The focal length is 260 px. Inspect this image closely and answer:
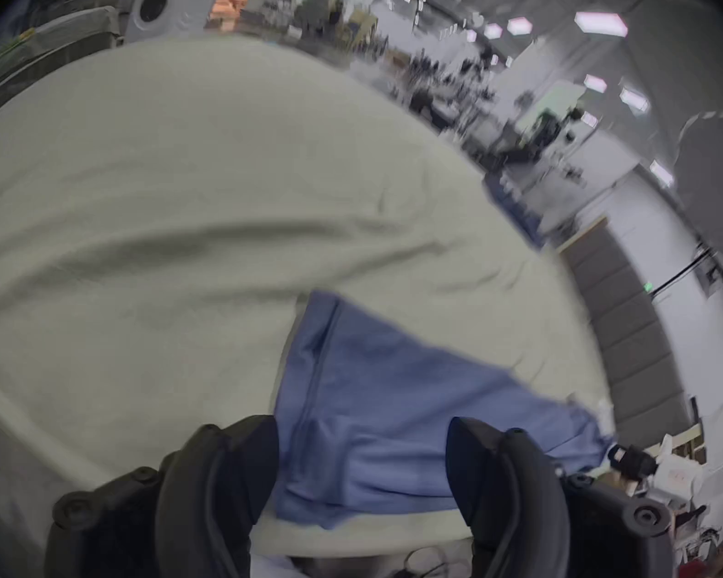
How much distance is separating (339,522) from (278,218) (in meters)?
0.240

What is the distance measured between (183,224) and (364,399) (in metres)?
0.191

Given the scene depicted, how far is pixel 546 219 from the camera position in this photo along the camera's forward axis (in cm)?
258.9

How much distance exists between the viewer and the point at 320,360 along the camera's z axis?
0.174 metres

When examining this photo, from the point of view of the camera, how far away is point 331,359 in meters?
0.178

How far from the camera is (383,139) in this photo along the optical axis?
47.9cm

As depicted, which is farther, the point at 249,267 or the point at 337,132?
the point at 337,132

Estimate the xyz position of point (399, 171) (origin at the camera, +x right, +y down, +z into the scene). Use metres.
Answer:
(0.066, -0.206, 0.425)

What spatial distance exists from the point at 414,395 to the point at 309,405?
9.4 centimetres

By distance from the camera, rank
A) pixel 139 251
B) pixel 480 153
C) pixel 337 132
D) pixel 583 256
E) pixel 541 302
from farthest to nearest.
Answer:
1. pixel 480 153
2. pixel 583 256
3. pixel 541 302
4. pixel 337 132
5. pixel 139 251

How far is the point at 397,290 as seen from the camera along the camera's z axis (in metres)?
0.257

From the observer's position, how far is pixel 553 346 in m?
0.471

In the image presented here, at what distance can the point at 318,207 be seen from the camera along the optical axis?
9.99 inches

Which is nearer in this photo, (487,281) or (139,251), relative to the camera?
(139,251)

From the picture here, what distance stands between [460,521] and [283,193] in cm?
35.5

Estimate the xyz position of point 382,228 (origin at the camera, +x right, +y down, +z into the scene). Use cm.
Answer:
(2.4, -7.0, 29.4)

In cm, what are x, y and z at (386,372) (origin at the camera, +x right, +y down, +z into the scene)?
(2.0, 6.6, 20.0)

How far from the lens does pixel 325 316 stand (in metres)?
0.191

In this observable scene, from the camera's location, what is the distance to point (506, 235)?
2.075 ft

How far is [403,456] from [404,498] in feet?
0.112

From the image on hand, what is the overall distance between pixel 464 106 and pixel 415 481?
4716 mm

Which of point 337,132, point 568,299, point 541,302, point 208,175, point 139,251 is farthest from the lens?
point 568,299

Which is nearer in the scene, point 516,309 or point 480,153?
point 516,309
